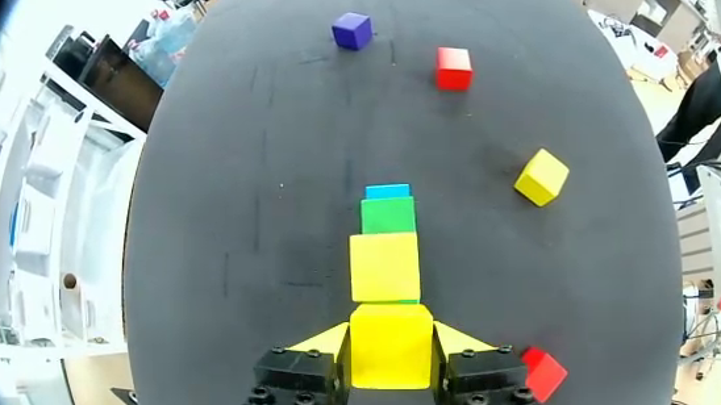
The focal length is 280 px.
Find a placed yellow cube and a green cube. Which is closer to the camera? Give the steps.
Placed yellow cube: pixel (384, 258), depth ≈ 12.5 cm
Green cube: pixel (382, 214), depth ≈ 15.8 cm
Comparison: 12.5 < 15.8
Answer: placed yellow cube
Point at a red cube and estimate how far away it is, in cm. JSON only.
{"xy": [454, 71], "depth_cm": 21.8}
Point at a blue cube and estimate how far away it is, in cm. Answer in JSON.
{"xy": [353, 28], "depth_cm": 23.3}
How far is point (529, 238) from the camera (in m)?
0.209
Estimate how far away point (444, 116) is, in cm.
23.8
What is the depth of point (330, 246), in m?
0.217
